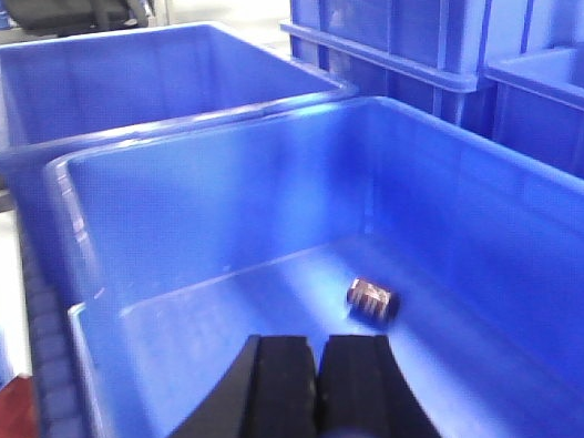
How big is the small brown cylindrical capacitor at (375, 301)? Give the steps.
Real span ≈ 4.8 cm
Endpoints: (349, 288), (396, 312)
Apparent span = sqrt((396 - 349)^2 + (312 - 288)^2) = 53 px
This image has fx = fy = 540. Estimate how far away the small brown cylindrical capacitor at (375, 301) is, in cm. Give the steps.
Distance from the camera = focal length * real span / apparent span = 540 * 4.8 / 53 = 48.9 cm
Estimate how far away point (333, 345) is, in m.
0.110
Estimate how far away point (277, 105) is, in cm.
55.9
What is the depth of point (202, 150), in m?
0.491
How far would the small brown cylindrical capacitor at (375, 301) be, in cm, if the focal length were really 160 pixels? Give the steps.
Distance from the camera = focal length * real span / apparent span = 160 * 4.8 / 53 = 14.5 cm
